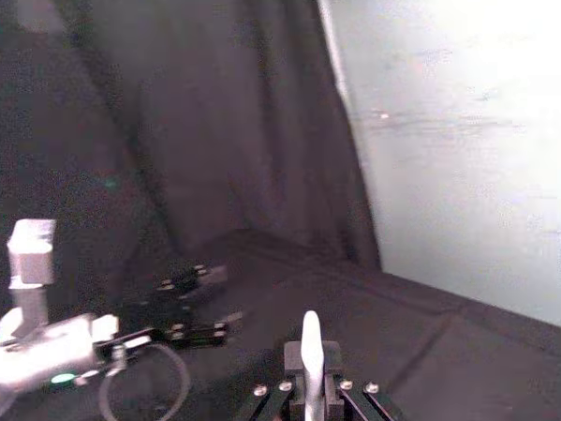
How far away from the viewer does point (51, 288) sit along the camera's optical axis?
0.75 metres

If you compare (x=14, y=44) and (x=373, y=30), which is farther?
(x=373, y=30)

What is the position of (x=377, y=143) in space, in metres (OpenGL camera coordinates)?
(0.229, 0.156, -0.863)

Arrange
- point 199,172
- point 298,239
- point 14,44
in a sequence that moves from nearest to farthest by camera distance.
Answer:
point 14,44
point 199,172
point 298,239

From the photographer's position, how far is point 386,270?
1.00 meters

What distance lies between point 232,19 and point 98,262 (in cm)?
59.2

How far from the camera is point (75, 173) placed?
2.409 ft

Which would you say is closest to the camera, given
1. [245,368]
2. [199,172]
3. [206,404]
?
[206,404]

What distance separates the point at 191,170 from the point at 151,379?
48.1cm

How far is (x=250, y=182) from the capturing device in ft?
2.97

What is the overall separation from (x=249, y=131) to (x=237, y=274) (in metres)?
0.34

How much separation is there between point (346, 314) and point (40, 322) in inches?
13.88

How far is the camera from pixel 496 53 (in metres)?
0.59

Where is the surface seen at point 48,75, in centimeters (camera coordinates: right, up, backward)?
(-42.5, 24.7, -67.9)

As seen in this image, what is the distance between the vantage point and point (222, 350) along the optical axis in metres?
0.51

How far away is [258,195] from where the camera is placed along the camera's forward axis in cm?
91.7

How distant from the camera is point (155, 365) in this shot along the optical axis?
516 mm

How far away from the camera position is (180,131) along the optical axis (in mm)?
818

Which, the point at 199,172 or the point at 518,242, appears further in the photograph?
the point at 199,172

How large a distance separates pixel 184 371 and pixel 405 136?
2.056ft

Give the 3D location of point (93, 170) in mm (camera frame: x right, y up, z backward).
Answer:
(-379, 81, -749)

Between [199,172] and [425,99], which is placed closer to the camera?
[425,99]

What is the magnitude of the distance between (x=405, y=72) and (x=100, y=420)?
0.77m
